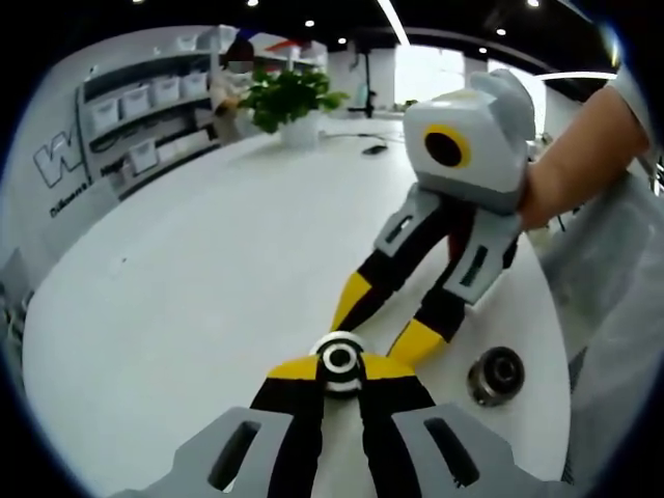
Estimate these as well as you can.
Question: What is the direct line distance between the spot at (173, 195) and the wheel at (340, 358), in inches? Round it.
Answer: 22

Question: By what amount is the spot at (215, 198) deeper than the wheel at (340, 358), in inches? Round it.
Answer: 10

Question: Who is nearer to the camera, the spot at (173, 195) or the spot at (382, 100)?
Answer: spot at (173, 195)

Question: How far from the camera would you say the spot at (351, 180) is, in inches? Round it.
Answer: 15

